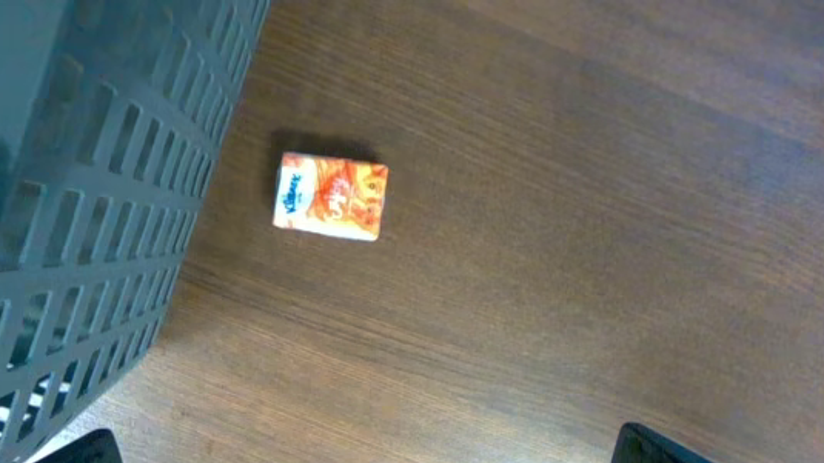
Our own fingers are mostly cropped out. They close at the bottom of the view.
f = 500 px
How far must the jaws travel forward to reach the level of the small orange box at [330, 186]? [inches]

About 11 inches

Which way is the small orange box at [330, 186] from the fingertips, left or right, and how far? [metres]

Left: 0.03 metres

